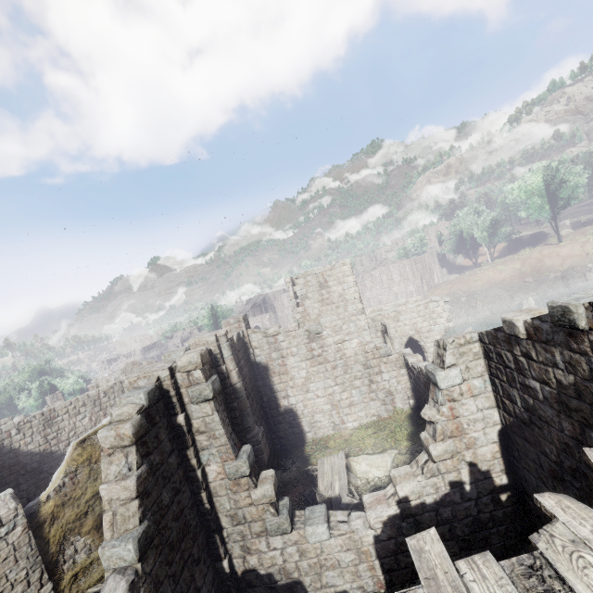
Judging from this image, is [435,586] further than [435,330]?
No

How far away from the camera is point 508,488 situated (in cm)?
829

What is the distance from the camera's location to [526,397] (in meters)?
6.73

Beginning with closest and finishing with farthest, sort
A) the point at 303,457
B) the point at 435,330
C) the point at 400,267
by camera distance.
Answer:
the point at 303,457
the point at 435,330
the point at 400,267

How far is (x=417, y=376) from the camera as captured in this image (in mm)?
15492

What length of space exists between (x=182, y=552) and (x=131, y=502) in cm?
220

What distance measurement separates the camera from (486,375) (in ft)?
26.7

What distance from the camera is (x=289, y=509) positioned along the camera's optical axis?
8.88 metres

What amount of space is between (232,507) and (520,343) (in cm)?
873

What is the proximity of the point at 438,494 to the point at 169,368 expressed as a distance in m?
8.37

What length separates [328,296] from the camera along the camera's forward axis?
2220 centimetres

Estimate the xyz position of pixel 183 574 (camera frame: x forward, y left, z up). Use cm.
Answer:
(698, 265, -656)

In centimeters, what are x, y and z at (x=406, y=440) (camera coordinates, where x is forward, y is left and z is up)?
(1459, -540, -709)

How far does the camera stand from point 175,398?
829cm

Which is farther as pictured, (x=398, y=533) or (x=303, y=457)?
(x=303, y=457)

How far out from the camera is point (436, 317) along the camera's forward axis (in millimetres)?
21984

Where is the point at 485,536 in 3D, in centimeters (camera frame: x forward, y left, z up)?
(838, -533, -679)

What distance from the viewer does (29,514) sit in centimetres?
1112

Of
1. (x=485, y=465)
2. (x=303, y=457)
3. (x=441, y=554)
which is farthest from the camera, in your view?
(x=303, y=457)

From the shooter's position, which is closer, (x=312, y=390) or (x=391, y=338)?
(x=312, y=390)

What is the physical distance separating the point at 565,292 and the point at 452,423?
4031cm

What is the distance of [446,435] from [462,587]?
20.0 feet

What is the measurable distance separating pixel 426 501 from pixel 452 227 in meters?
57.9
